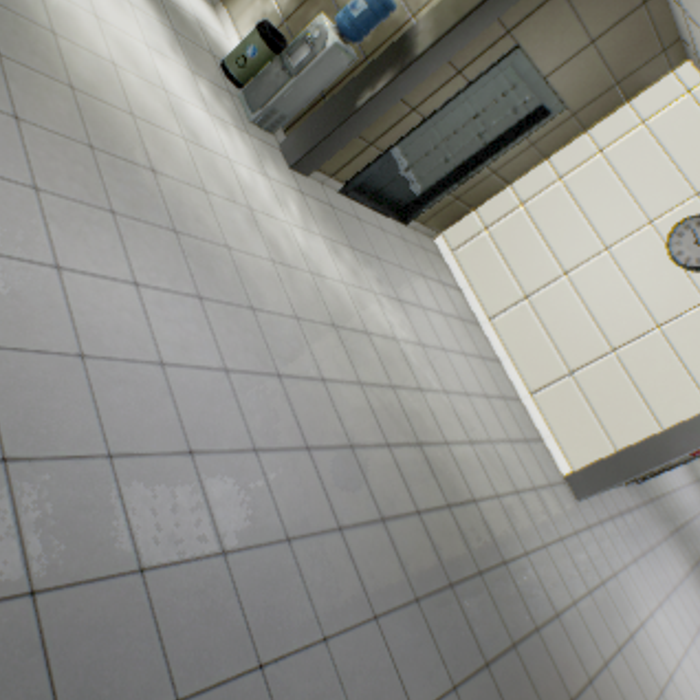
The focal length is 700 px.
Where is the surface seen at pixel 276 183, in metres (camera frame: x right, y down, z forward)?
(-0.65, -1.44, 5.99)

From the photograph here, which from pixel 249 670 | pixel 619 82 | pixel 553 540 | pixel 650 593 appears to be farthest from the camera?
pixel 650 593

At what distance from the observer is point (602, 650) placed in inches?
246

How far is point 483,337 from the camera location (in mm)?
8438

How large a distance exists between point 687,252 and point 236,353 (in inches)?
212

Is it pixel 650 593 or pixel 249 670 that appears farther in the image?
pixel 650 593

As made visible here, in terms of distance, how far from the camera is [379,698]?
3613 millimetres

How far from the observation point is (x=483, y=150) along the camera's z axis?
781 cm

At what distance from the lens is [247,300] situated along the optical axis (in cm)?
459

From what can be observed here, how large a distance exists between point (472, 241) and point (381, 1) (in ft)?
12.1

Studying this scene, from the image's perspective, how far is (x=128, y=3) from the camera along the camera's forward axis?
18.2 ft

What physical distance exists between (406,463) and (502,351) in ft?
12.0

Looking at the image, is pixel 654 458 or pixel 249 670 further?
pixel 654 458

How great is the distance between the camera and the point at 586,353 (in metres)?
8.01

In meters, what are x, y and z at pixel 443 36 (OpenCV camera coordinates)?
(0.74, -2.55, 5.70)

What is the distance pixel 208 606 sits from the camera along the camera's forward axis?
301 centimetres

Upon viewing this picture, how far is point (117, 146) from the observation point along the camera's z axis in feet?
14.1

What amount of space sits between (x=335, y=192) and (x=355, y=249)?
79cm

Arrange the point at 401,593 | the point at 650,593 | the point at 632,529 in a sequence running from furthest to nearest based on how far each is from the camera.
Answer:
the point at 632,529
the point at 650,593
the point at 401,593

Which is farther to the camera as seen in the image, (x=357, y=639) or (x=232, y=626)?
(x=357, y=639)

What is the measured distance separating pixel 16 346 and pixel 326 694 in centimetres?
211

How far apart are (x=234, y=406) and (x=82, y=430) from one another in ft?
3.53

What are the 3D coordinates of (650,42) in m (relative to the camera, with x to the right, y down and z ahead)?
(2.91, -3.02, 7.11)
